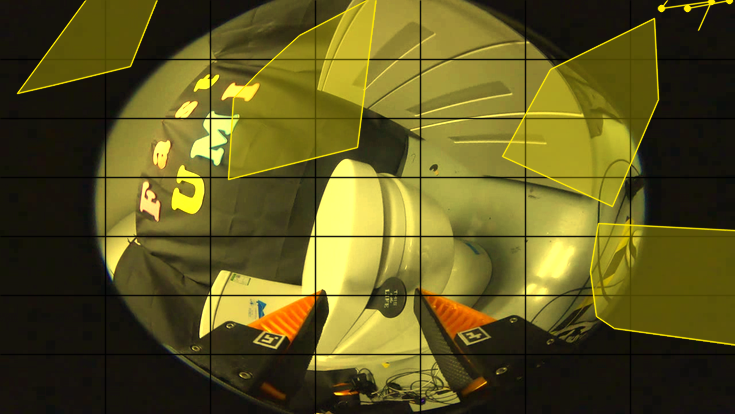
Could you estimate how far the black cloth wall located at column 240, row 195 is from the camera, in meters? 0.875
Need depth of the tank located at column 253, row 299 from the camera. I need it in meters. 0.377
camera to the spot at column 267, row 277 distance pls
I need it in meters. 1.006
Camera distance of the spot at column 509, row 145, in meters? 0.233
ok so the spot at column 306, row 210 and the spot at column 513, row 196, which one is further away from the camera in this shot spot at column 306, row 210
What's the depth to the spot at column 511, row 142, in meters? 0.220
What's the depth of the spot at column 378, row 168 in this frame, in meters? 1.103
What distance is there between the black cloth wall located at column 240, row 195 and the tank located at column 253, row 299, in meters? 0.764
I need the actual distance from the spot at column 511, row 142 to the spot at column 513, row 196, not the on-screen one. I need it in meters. 0.322
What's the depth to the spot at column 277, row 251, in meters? 1.004
